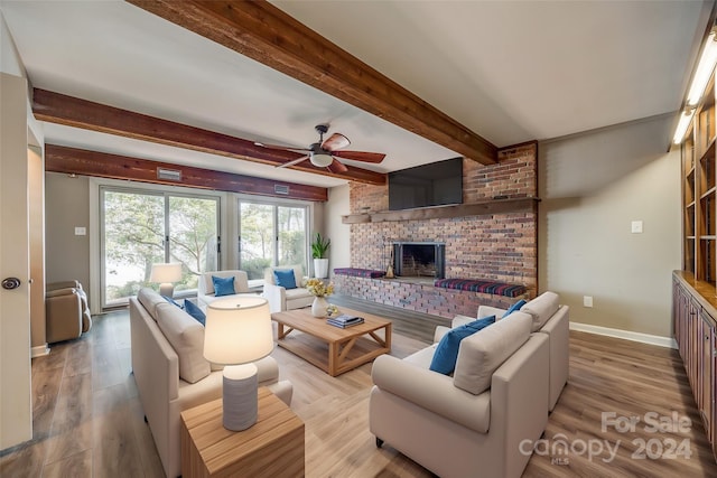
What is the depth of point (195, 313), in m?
2.166
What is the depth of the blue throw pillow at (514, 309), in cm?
216.2
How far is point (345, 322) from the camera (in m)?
3.062
